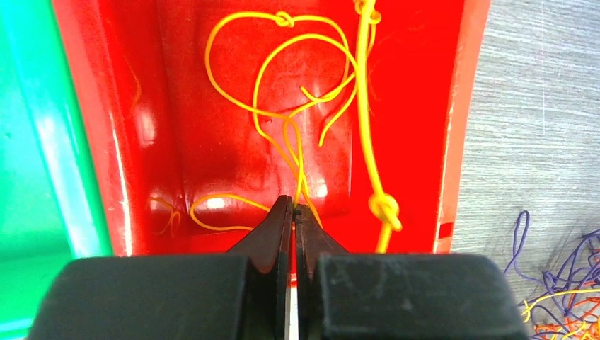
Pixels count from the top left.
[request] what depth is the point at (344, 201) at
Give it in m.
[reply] It's 0.190 m away.
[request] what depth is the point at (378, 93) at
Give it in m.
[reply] It's 0.143 m away.
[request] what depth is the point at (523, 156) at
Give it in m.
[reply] It's 0.221 m away.
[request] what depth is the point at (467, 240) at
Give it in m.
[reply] It's 0.235 m away.
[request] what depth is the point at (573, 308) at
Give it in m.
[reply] It's 0.300 m away.
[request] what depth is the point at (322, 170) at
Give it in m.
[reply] It's 0.181 m away.
